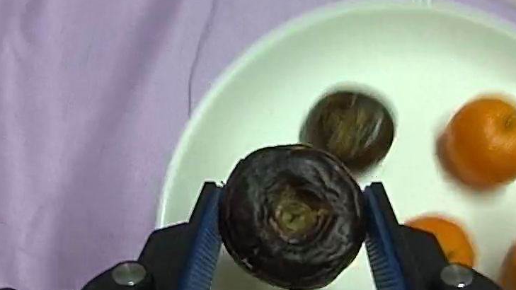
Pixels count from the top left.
Operator: the dark fruit at [292, 221], width
Reply in plain English.
Robot: I'd put it at 3.8 cm.
